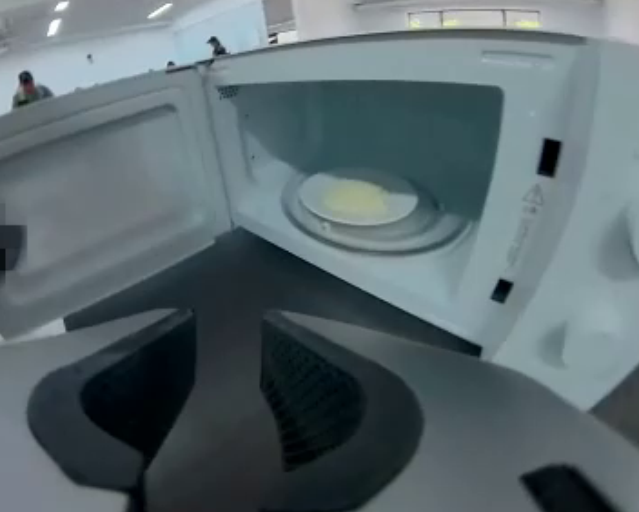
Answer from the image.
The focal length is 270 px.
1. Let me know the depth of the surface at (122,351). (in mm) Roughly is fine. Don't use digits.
sixty-six millimetres
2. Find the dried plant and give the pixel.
dried plant not visible
